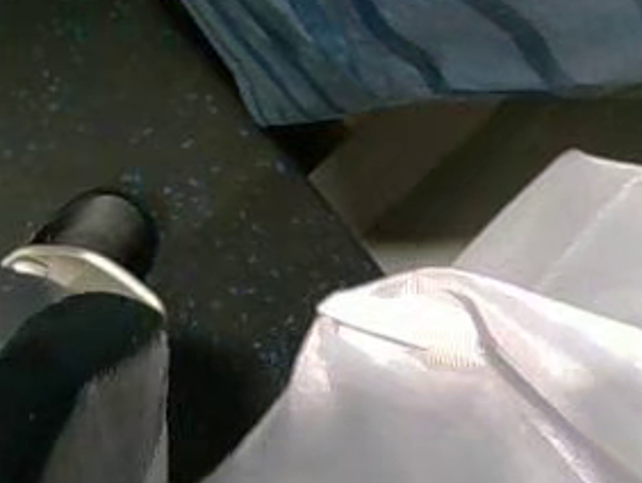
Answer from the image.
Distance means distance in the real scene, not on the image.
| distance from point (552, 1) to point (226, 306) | 43.0 centimetres. |
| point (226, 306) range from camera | 64.1 centimetres. |
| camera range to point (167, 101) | 61.2 centimetres. |
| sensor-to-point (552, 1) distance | 24.4 centimetres. |
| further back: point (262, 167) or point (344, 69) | Point (262, 167). |
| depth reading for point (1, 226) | 60.4 centimetres. |
